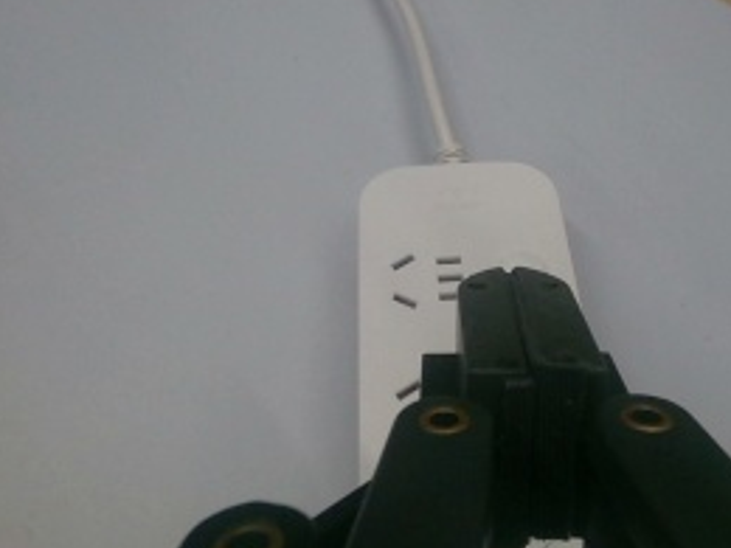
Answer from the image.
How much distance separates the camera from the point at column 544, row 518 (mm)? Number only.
75
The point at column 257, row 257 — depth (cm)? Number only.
23.2
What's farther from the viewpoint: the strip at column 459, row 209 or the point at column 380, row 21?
point at column 380, row 21
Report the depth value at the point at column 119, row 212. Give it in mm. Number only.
249
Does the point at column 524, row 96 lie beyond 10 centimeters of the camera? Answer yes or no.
yes
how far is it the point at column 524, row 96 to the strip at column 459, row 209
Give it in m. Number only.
0.095
